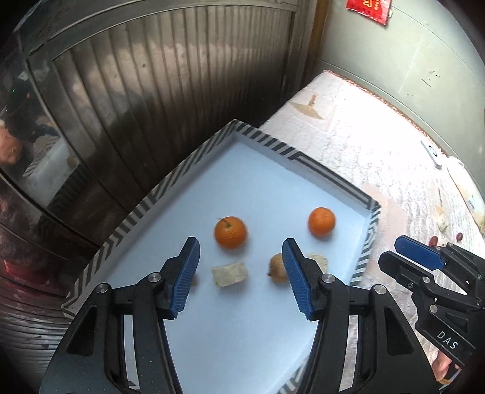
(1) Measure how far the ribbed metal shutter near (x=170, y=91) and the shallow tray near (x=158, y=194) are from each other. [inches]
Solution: 6.1
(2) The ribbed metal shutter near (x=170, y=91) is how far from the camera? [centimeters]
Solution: 22.3
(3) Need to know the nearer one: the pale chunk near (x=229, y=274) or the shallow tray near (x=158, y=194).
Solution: pale chunk
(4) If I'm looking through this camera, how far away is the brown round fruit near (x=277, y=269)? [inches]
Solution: 6.3
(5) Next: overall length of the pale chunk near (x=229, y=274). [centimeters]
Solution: 3.3
